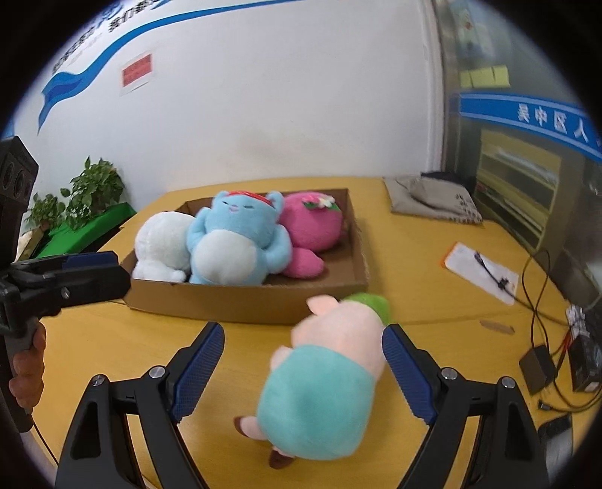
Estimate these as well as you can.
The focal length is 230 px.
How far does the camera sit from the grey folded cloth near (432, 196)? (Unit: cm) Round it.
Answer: 61 cm
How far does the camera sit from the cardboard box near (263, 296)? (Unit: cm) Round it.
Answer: 28 cm
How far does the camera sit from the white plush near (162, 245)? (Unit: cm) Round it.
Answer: 34 cm
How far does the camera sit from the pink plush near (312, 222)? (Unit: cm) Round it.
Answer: 40 cm
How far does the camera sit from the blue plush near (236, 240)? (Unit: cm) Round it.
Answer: 32 cm
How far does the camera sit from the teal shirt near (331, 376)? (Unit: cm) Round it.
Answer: 16 cm
